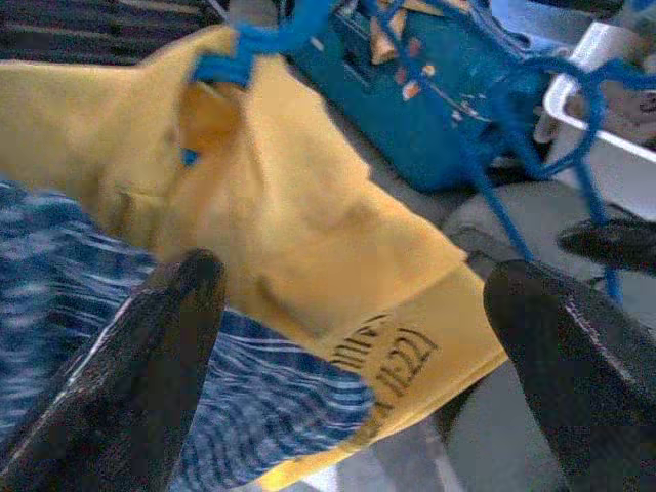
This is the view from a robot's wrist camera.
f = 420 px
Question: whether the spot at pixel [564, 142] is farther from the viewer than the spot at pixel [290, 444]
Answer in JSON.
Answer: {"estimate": true}

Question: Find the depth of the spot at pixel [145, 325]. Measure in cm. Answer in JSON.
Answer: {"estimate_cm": 6.6}

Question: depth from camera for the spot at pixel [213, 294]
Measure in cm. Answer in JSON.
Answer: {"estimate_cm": 9.2}

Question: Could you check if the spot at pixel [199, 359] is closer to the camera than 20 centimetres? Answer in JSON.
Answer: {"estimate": true}

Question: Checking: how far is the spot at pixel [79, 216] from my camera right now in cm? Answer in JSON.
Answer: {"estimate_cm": 13.7}

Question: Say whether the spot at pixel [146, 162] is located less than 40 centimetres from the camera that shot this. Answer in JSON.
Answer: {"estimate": true}

